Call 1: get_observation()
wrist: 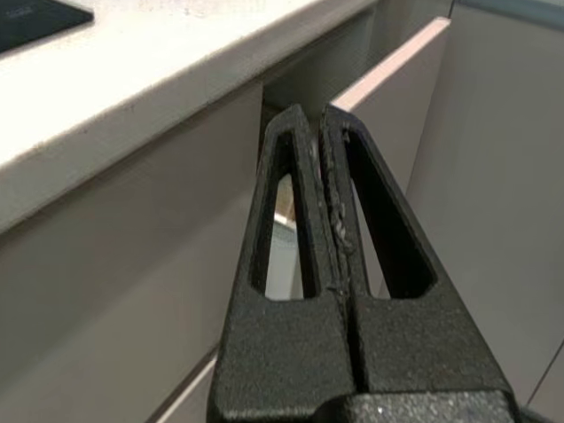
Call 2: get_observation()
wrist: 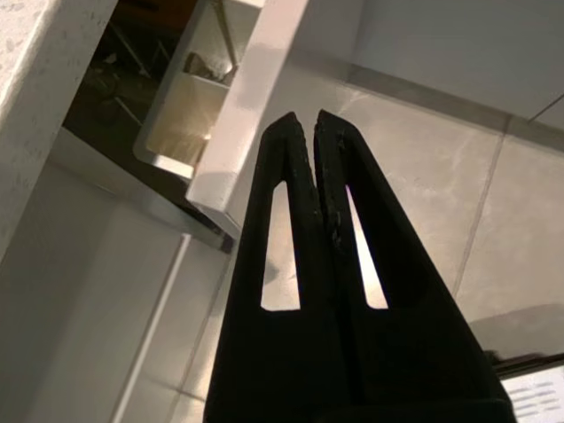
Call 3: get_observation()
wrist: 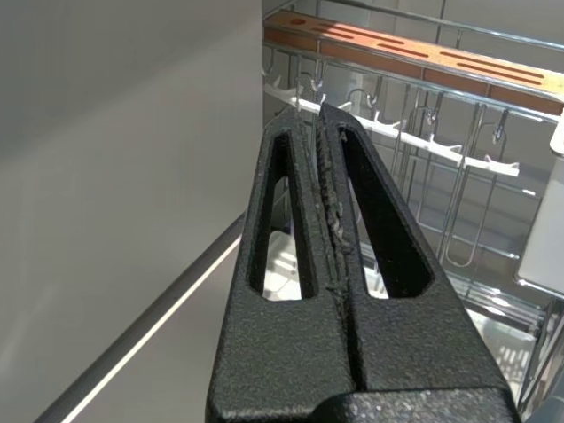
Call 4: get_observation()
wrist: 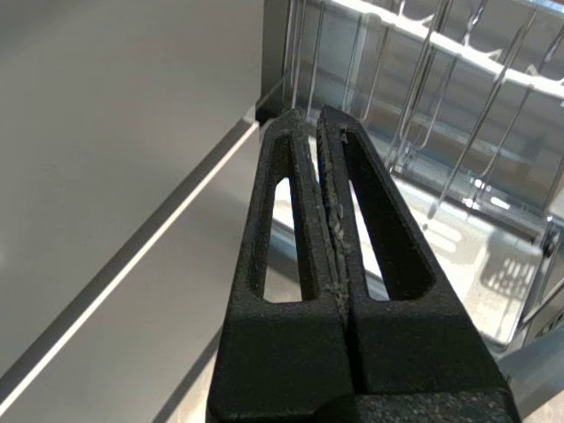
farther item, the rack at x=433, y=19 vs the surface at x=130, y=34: The rack at x=433, y=19.
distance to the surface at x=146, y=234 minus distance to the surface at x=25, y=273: 130 millimetres.
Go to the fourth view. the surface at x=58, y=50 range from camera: 273 millimetres.
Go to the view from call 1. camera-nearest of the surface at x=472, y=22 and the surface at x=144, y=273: The surface at x=144, y=273.
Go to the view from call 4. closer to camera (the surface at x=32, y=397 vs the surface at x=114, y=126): The surface at x=114, y=126.
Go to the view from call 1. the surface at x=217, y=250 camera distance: 602 millimetres.
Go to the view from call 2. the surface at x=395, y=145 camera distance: 1011 millimetres.
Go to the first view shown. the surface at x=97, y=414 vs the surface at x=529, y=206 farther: The surface at x=529, y=206.
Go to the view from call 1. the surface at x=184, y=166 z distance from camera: 476 millimetres.
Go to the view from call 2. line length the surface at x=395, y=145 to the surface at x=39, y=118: 869 millimetres.
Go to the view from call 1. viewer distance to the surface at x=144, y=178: 431 millimetres.
